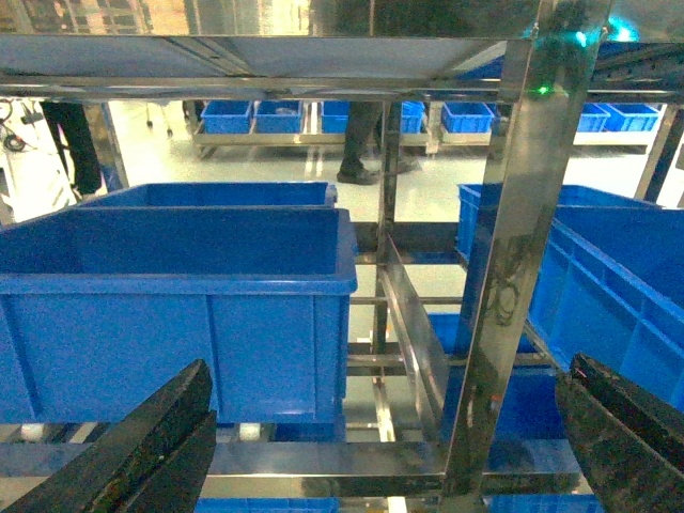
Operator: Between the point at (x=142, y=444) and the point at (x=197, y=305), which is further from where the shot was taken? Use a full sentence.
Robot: Ranking the point at (x=197, y=305) and the point at (x=142, y=444) by depth, the farther comes out as the point at (x=197, y=305).
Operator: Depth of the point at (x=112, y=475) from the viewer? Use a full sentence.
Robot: The range from the camera to the point at (x=112, y=475) is 0.069 meters.
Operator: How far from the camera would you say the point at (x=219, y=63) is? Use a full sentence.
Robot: The camera's distance to the point at (x=219, y=63) comes out to 0.382 meters.
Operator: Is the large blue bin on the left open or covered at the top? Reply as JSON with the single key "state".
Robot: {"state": "open"}
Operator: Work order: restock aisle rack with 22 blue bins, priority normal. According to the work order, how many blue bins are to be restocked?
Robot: 22 blue bins
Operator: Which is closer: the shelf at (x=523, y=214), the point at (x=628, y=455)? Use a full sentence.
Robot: The shelf at (x=523, y=214) and the point at (x=628, y=455) differ in depth, and the closer of them is the point at (x=628, y=455).
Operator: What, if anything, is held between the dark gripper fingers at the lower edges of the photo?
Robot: The gripper isn't holding anything.
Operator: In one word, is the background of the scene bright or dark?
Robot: Bright
